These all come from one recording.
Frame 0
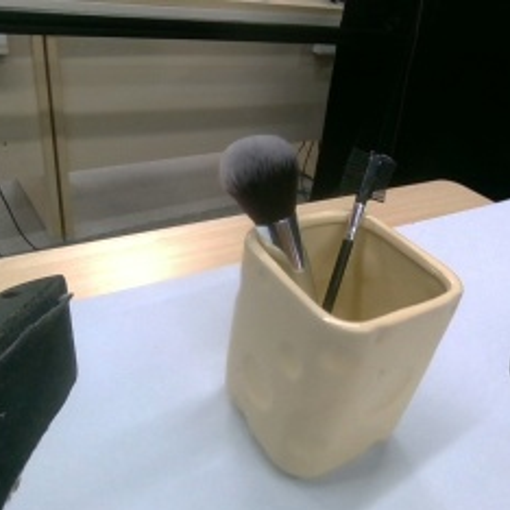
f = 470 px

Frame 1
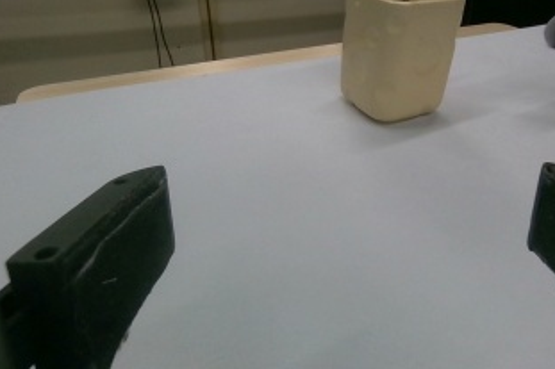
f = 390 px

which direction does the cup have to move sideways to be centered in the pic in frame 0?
Left.
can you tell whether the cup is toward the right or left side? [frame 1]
Right.
